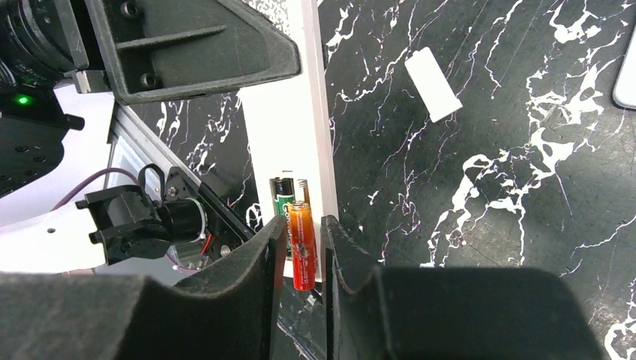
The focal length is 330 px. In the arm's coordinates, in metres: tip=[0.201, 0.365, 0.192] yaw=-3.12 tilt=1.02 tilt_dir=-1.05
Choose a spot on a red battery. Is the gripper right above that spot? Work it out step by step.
Red battery: at (301, 224)
Spot straight below the gripper: (304, 221)
Offset right in the image ≈ -0.002 m
Offset up in the image ≈ -0.002 m
Image right, in the arm's axes = (cos(yaw), sin(yaw)) = (cos(-3.12), sin(-3.12)) = (-1.000, -0.022)
Image up, in the arm's axes = (-sin(yaw), cos(yaw)) = (0.022, -1.000)
Move = offset right × image right + offset up × image up = -0.002 × (-1.000, -0.022) + (-0.002) × (0.022, -1.000) = (0.002, 0.002) m
Goal = tip + move = (0.201, 0.365) + (0.002, 0.002) = (0.203, 0.367) m
Distance to move = √(0.002² + 0.002²) = 0.003 m
Lined up (within 0.02 m)? 0.003 < 0.02, so yes
